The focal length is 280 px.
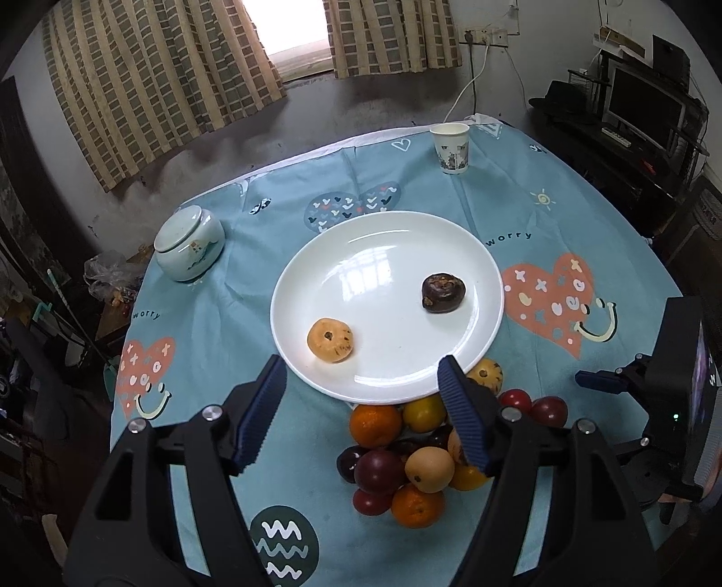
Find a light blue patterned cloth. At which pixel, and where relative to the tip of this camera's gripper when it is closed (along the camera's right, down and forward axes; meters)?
[564, 253], offset (0.279, -0.080, 0.173)

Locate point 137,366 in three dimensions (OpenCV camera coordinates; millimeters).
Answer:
(-346, 124, 312)

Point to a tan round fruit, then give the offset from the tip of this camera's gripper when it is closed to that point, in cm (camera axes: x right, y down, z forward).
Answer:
[330,340], offset (-3.0, 1.7, 13.3)

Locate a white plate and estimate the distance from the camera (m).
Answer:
(388, 253), 0.356 m

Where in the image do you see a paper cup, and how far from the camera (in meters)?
(449, 147), 0.412 meters

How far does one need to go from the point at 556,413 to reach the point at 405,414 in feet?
0.452

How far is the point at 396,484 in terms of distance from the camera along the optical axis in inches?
6.74

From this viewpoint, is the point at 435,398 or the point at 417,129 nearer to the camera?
the point at 435,398

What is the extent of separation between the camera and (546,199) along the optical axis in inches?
14.30

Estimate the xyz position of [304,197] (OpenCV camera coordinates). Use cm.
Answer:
(-10.3, -16.1, 47.9)

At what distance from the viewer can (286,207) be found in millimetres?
471

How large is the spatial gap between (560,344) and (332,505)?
285 millimetres

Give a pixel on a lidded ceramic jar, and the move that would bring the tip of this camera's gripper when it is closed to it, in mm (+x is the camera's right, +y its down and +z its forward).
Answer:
(188, 244), offset (-270, -101, 241)

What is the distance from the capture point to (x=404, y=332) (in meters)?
0.286

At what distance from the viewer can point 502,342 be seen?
26.0 centimetres

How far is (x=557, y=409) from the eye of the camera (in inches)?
7.08

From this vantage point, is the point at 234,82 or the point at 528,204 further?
the point at 234,82

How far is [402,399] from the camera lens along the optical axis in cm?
21.5

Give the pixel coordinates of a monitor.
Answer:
(645, 106)

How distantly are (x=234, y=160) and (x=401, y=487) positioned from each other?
1.164 m

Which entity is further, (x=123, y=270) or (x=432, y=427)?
(x=123, y=270)

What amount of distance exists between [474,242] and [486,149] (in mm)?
321

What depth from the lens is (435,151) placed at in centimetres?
49.1
